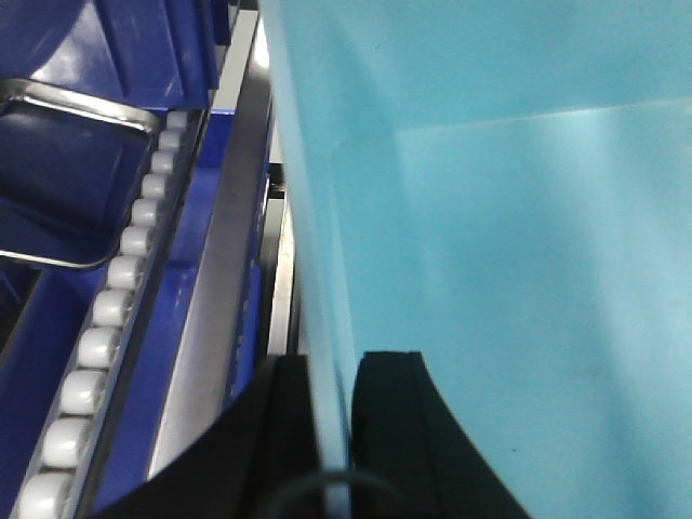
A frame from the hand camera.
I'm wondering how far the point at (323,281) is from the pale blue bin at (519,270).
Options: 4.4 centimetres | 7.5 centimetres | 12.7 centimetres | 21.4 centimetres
7.5 centimetres
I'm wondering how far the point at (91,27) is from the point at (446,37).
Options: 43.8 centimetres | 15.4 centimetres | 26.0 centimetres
43.8 centimetres
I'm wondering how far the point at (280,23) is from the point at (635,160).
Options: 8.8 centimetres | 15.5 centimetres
15.5 centimetres
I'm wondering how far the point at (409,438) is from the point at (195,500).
3.3 centimetres
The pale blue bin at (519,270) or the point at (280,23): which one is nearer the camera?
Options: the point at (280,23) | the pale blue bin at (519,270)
the point at (280,23)
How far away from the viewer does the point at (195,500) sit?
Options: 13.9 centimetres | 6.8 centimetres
6.8 centimetres
